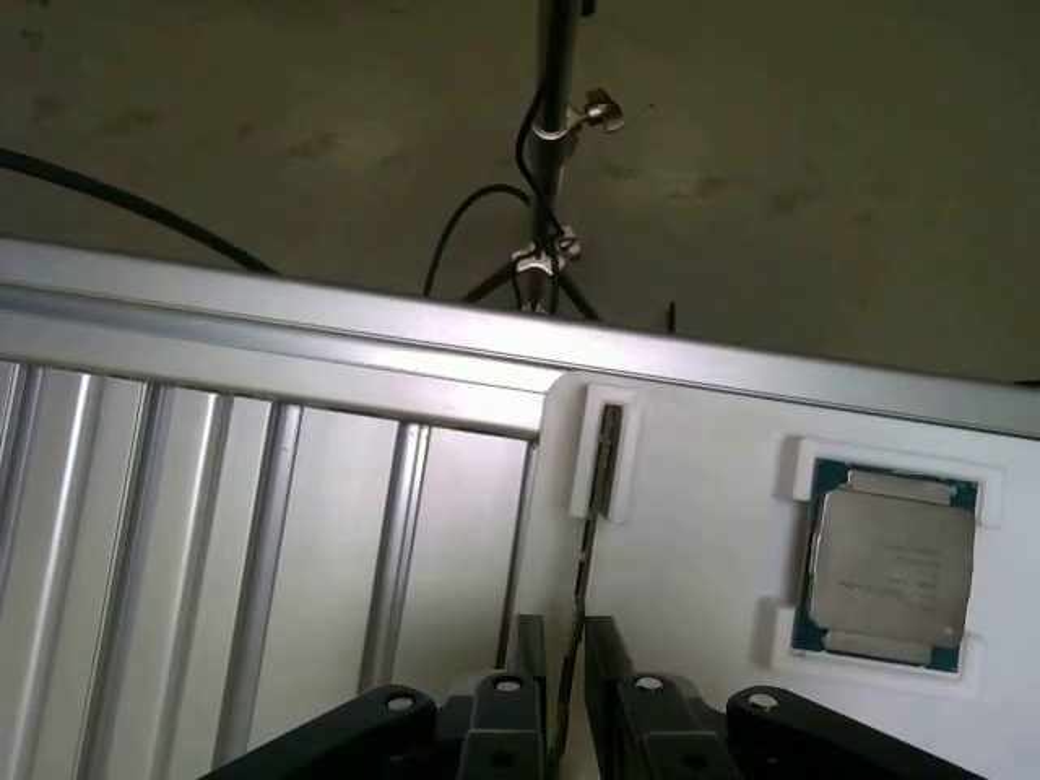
Query: Depth to the processor chip @ (886, 589), please. No need to be exact.
Result: 17 cm
Query: Before I pick it up, is the processor chip @ (886, 589) wider than 2 cm? Write 1 for yes and 0 for no.
Result: 1
